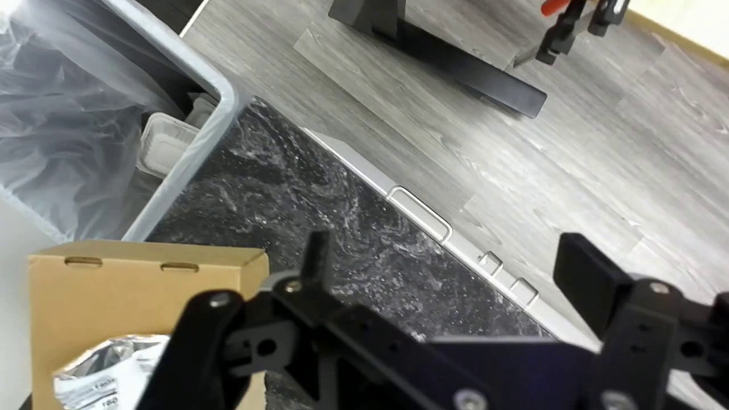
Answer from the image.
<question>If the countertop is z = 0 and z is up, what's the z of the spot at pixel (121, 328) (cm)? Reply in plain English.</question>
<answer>Relative to the countertop, the height of the spot at pixel (121, 328) is 8.6 centimeters.</answer>
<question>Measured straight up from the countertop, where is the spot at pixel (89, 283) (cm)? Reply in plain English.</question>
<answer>Measured up from the countertop, the spot at pixel (89, 283) is at 8.6 centimeters.</answer>
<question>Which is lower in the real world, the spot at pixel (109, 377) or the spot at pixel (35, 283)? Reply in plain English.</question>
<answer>The one that's lower is the spot at pixel (35, 283).</answer>
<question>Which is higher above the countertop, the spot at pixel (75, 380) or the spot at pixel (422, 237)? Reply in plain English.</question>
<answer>Of the spot at pixel (75, 380) and the spot at pixel (422, 237), the spot at pixel (75, 380) is higher.</answer>
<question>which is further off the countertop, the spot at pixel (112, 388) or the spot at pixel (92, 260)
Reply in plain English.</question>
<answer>Of the spot at pixel (112, 388) and the spot at pixel (92, 260), the spot at pixel (112, 388) is higher.</answer>
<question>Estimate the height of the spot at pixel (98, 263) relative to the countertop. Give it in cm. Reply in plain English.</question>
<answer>The spot at pixel (98, 263) is 8.4 centimeters above the countertop.</answer>
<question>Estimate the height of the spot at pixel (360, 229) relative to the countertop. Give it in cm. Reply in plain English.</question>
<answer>Measured up from the countertop, the spot at pixel (360, 229) is at 0.0 centimeters.</answer>
